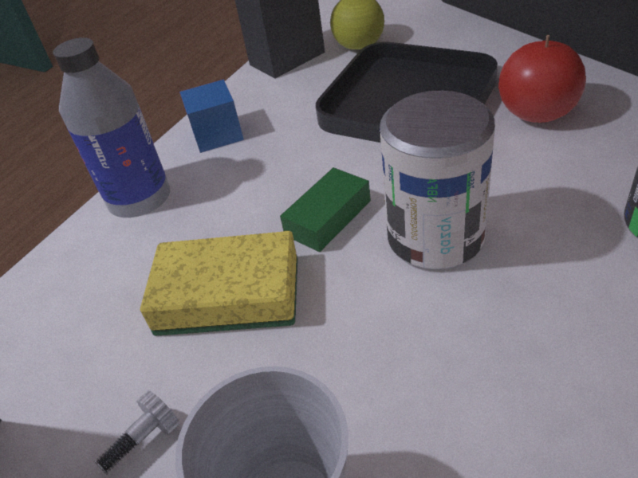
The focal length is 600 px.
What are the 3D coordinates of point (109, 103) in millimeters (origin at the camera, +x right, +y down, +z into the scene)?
(-161, -104, 466)

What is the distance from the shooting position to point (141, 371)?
1.358 ft

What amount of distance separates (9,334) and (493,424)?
1.152ft

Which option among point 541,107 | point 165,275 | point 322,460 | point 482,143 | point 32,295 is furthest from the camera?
point 541,107

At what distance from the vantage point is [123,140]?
485 mm

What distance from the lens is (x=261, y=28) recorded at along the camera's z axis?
0.641 m

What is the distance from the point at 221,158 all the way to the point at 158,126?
4.390 feet

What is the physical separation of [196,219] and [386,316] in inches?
7.72

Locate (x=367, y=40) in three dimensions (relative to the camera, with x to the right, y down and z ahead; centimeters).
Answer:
(5.4, -22.2, 67.5)

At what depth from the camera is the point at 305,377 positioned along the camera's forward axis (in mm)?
302

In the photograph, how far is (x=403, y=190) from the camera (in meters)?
0.401

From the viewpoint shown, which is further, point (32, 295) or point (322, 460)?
point (32, 295)

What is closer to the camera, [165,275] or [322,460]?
[322,460]

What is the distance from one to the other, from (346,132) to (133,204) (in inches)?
8.17

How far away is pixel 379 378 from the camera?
0.387 meters

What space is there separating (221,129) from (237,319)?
0.764 ft

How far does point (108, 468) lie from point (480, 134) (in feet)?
0.979

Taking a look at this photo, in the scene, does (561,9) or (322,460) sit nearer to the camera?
(322,460)

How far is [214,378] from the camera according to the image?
402mm

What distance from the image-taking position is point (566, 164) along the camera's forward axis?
511mm

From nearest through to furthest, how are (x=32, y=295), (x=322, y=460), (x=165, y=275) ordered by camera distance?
1. (x=322, y=460)
2. (x=165, y=275)
3. (x=32, y=295)

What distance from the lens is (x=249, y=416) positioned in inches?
12.71

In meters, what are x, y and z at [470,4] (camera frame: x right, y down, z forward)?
(0.180, -0.280, 0.720)
